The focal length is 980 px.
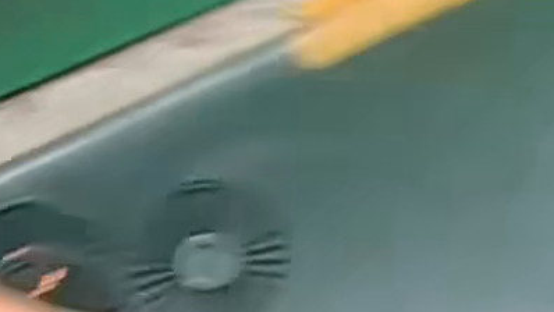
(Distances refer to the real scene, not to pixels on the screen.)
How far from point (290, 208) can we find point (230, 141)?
0.160 ft

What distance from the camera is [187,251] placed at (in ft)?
1.631

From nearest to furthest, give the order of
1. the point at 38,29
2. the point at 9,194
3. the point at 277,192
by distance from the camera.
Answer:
the point at 9,194
the point at 277,192
the point at 38,29

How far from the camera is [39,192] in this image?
0.488 meters

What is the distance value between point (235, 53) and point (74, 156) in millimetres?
110

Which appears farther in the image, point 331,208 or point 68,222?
point 331,208

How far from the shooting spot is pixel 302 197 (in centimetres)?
53.7

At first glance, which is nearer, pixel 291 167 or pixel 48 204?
pixel 48 204

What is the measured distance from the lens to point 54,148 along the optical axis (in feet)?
1.655

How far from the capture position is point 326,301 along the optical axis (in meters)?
0.524

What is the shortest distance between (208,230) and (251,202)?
0.103 ft

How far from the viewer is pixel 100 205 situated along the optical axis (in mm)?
497

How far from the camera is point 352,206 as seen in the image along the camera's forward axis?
54.5 cm

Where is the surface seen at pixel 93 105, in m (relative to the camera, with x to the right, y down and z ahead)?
(-0.102, -0.028, 0.540)

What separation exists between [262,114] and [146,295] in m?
0.120

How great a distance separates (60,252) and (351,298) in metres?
0.157

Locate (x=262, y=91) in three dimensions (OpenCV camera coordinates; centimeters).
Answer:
(-0.8, -3.6, 54.2)

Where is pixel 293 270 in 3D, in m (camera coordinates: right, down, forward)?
(0.009, 0.061, 0.522)

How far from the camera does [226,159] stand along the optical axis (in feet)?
1.720

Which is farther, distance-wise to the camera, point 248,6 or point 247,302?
point 248,6

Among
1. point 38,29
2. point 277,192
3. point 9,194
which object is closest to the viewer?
point 9,194

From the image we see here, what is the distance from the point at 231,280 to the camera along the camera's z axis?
1.652 ft

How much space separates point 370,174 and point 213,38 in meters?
0.118
